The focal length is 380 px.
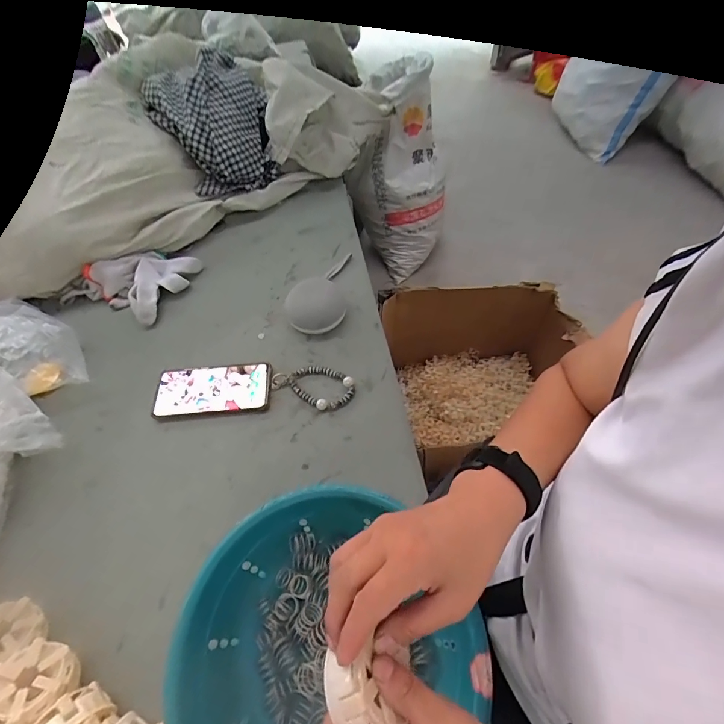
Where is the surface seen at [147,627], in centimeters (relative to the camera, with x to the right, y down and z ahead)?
(-23.3, 28.8, 41.6)

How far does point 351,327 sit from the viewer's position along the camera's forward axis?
628mm

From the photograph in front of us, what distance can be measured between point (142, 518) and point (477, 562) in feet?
1.426

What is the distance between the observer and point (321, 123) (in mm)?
786

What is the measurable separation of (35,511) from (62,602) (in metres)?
0.124

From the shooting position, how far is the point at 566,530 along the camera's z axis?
0.903 feet

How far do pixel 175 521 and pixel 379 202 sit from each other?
1.243m

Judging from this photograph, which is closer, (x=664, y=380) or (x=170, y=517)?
(x=664, y=380)

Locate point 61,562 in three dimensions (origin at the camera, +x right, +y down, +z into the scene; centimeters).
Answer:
(-35.1, 23.5, 44.7)

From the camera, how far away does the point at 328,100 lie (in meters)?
0.762

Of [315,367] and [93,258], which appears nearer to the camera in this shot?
[315,367]

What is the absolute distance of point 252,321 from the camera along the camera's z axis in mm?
650

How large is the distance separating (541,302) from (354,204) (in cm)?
86.1

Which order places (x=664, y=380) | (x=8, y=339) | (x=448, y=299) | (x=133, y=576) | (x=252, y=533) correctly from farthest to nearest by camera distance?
(x=448, y=299) > (x=8, y=339) > (x=133, y=576) > (x=252, y=533) > (x=664, y=380)

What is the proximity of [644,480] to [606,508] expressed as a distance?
3.3 cm

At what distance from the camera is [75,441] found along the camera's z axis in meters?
0.539

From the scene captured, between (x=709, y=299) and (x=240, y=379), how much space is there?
1.706ft

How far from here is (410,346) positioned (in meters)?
1.228

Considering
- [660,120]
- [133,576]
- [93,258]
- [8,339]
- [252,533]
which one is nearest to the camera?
[252,533]

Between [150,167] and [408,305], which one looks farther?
[408,305]

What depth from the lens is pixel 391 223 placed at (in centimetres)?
144.2

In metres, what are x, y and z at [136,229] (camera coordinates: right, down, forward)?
(-0.405, -0.237, 0.687)

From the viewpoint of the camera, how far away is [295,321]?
2.000ft
